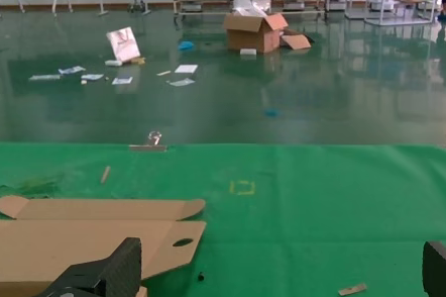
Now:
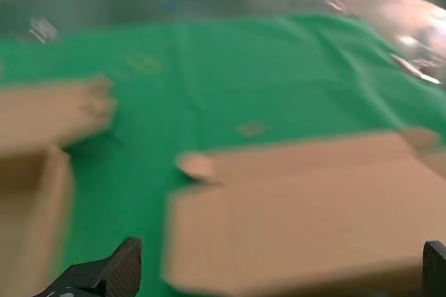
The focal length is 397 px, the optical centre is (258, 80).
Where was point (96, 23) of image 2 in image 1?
[201, 121]
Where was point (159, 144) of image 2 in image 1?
[244, 291]
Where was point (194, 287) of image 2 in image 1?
out of view
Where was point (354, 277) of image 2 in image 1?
out of view
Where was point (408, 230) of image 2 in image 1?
out of view
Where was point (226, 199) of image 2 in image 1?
out of view
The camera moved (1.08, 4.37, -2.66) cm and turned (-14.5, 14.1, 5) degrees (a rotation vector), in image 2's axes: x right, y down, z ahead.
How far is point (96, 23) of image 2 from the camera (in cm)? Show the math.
Match in image 1: (201, 121)
Lens distortion: small
With the camera's turn undone = (201, 121) rotated by (14.5, -14.1, -5) degrees = (94, 29)
Parallax in y = 29 − 23 = 6 px, too small to triangulate
Depth ≈ 259.7 cm
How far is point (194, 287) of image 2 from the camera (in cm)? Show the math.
Match in image 1: out of view, so can't triangulate
Depth ≈ 28.4 cm
